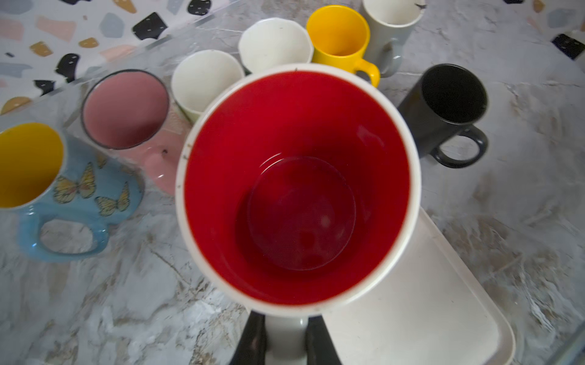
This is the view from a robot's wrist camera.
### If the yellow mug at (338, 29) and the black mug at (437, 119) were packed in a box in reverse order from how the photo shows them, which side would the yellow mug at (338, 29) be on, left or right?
right

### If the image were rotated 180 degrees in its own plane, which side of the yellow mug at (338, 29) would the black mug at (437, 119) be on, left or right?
left

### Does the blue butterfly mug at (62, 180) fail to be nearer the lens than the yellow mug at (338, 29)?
no

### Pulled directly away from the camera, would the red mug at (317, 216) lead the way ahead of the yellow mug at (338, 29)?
no

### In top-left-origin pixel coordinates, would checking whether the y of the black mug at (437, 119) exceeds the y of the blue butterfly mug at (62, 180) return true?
no

